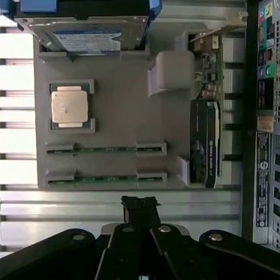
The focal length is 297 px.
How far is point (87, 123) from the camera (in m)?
0.360
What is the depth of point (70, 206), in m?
0.379
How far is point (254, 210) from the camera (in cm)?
37.0
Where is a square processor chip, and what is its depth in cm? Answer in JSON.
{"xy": [72, 106], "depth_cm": 35.4}
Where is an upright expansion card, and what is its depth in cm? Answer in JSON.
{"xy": [207, 145], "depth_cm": 30.2}
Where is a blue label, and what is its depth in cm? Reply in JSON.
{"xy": [88, 40], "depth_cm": 28.7}
